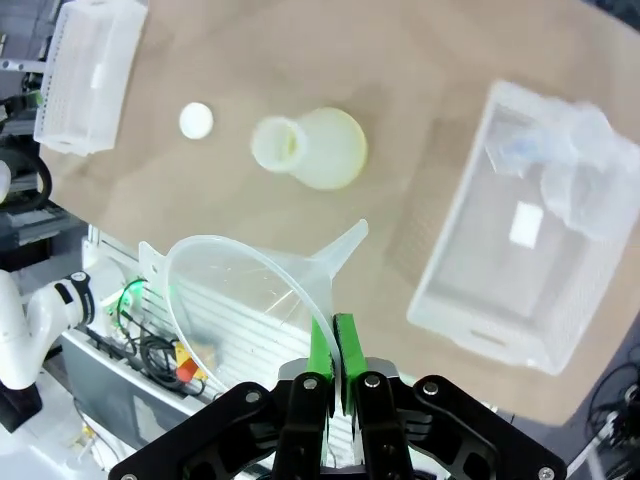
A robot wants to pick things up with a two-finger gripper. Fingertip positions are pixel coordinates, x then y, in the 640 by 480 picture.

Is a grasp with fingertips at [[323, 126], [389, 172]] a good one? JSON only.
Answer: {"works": false, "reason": "finger_hits_object"}

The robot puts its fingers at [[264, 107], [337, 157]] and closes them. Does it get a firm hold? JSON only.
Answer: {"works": true}

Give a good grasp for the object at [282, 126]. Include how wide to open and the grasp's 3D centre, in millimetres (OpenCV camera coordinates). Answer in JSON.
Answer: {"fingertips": [[296, 183], [301, 112]], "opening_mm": 69, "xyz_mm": [-22, -95, 333]}

